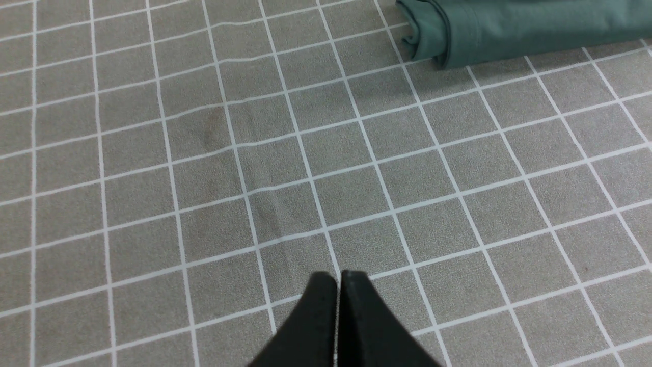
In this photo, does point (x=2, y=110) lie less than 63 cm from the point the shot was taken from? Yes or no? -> yes
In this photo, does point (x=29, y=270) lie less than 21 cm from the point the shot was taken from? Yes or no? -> no
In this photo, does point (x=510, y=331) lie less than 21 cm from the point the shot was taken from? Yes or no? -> no
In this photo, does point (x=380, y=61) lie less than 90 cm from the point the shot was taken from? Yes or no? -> yes
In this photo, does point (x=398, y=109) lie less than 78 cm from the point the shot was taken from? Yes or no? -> yes
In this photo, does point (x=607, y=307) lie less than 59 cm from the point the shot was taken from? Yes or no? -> yes
